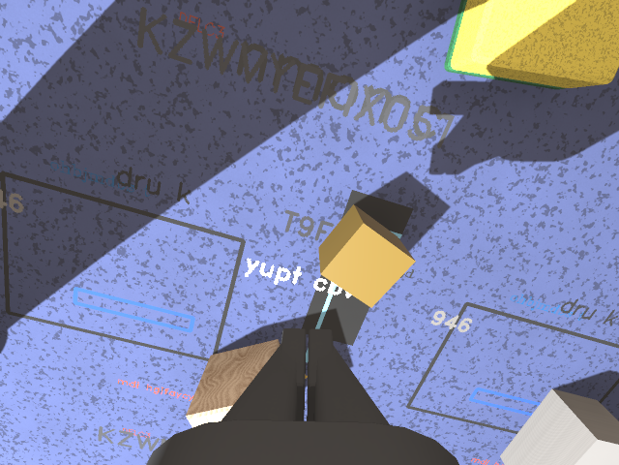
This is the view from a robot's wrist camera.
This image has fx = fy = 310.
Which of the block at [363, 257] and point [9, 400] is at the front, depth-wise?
The block at [363, 257].
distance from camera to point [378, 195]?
167 millimeters.
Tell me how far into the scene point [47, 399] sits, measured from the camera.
218 millimeters.
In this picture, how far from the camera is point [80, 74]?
146 millimeters.
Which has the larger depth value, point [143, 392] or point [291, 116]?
Point [143, 392].
